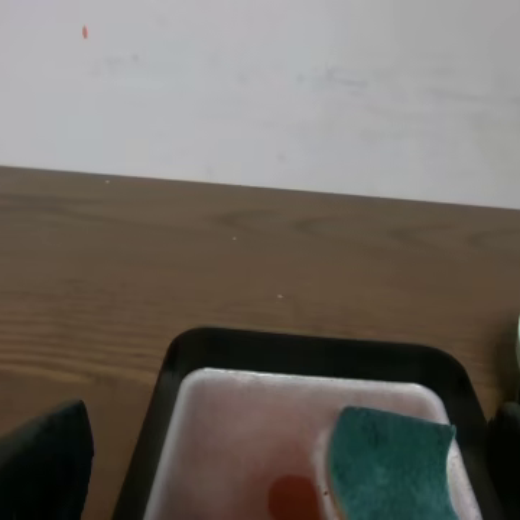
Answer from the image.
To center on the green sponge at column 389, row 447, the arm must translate right.
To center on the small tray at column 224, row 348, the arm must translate left.
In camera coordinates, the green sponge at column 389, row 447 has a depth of twenty-five centimetres.
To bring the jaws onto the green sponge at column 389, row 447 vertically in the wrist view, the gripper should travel thirteen centimetres down.
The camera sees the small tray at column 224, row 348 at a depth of thirty-two centimetres.
